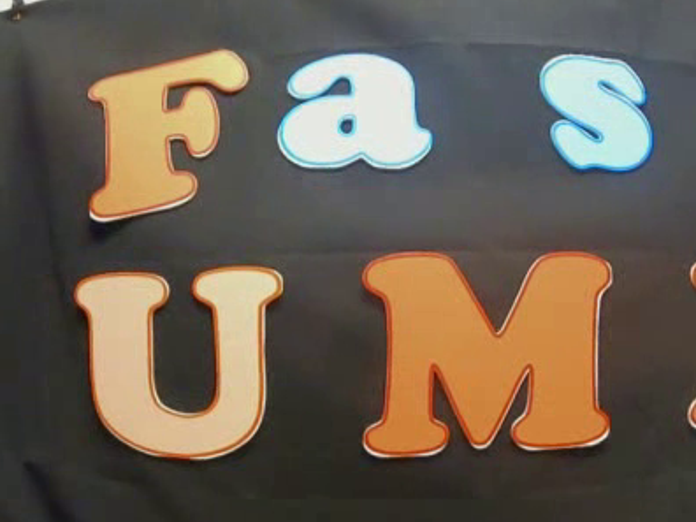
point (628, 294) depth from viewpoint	0.782 m
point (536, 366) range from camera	0.763 m
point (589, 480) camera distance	0.739 m
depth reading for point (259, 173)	0.844 m
